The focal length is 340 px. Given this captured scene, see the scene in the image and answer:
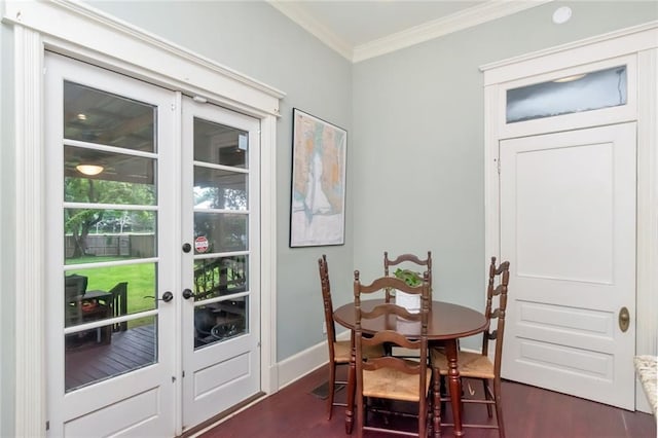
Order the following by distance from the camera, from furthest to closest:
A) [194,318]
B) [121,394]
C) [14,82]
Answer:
[194,318] → [121,394] → [14,82]

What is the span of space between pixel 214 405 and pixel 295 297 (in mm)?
1007

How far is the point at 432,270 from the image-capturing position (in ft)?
10.8

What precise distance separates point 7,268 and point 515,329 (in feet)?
11.2

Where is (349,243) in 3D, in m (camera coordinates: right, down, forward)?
(0.22, 0.26, 3.74)

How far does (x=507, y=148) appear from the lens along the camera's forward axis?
2.96 m

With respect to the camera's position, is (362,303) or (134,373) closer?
(134,373)

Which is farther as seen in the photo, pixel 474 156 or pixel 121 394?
pixel 474 156

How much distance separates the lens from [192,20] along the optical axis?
7.30ft

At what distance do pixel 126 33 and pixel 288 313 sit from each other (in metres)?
2.25

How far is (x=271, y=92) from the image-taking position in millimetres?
2734

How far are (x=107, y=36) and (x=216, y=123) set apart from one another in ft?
2.65

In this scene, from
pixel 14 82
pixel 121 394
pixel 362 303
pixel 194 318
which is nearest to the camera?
pixel 14 82

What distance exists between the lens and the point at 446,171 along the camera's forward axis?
323cm

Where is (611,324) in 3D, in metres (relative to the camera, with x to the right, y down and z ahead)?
(2.10, 0.78, 2.55)

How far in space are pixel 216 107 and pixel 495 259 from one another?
7.77ft

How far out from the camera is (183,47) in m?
2.15

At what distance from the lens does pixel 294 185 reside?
300 centimetres

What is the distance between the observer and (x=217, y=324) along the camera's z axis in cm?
251

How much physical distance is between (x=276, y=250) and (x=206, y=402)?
118 centimetres

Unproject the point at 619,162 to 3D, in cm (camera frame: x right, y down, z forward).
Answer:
(212, -41, 252)

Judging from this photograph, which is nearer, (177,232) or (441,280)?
(177,232)

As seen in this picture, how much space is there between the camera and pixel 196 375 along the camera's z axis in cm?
234
